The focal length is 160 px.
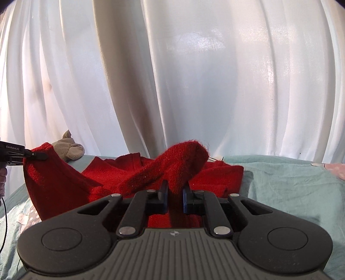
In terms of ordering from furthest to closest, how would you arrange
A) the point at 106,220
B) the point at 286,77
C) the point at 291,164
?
the point at 291,164 > the point at 286,77 > the point at 106,220

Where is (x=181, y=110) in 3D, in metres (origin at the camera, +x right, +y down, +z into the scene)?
(0.018, -0.093, 0.411)

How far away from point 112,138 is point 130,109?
150 millimetres

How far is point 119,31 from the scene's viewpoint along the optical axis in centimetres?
34.1

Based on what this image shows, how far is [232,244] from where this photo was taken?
4.7 cm

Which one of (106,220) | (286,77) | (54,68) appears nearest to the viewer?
(106,220)

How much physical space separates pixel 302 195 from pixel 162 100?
0.40m

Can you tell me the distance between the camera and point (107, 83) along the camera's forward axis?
425 millimetres

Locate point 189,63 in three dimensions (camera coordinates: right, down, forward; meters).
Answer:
(0.035, -0.194, 0.341)

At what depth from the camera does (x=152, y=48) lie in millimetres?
341

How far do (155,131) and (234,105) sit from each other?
23.7 cm

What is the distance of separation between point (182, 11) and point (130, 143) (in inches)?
16.81

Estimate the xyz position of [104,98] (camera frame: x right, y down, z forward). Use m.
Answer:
(-0.229, -0.156, 0.473)

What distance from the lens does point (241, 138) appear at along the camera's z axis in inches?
15.78

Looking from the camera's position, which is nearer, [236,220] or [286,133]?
[236,220]

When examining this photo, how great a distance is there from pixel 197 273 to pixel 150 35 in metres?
0.43

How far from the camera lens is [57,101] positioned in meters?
0.59

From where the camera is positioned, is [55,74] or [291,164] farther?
[55,74]

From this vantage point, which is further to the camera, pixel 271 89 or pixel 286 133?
pixel 286 133

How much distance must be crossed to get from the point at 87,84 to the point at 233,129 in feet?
1.61

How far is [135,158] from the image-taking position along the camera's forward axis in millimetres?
468

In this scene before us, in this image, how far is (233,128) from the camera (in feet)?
1.29

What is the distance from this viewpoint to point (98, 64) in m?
0.42
